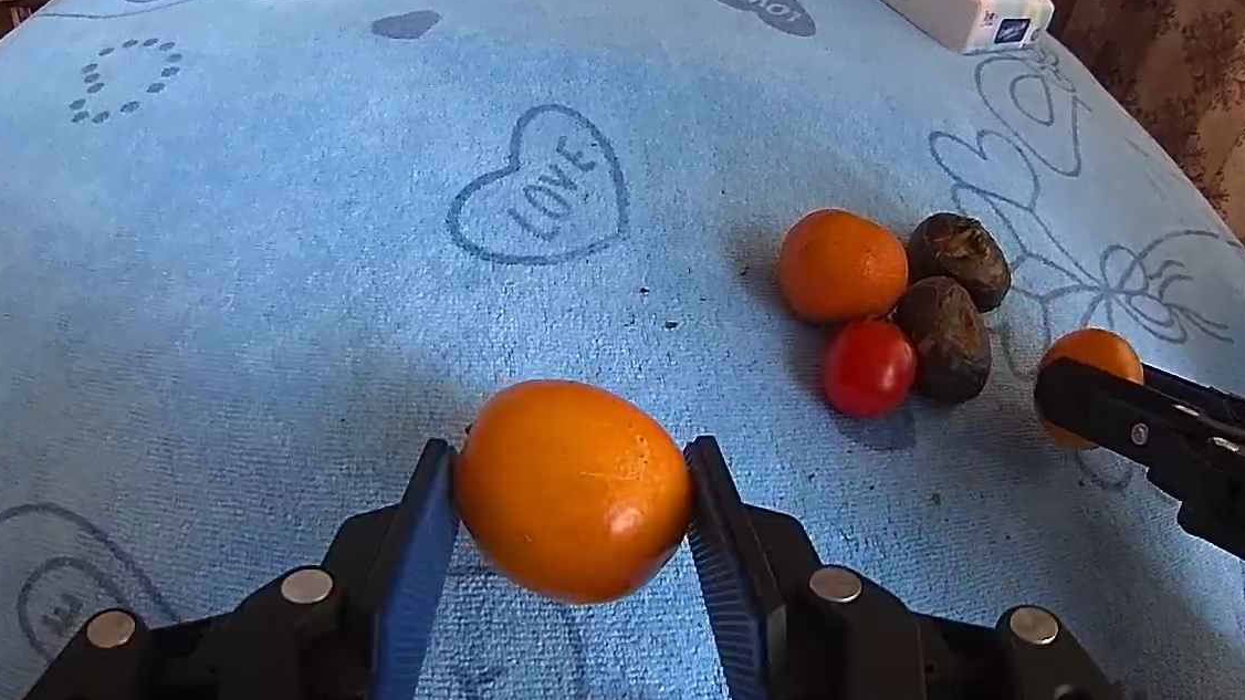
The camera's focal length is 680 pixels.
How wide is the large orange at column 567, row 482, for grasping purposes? 3.8 cm
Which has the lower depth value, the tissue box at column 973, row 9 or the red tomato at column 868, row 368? The red tomato
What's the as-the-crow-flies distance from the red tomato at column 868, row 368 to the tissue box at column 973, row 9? 33.7 cm
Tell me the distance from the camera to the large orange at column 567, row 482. 10.0 cm
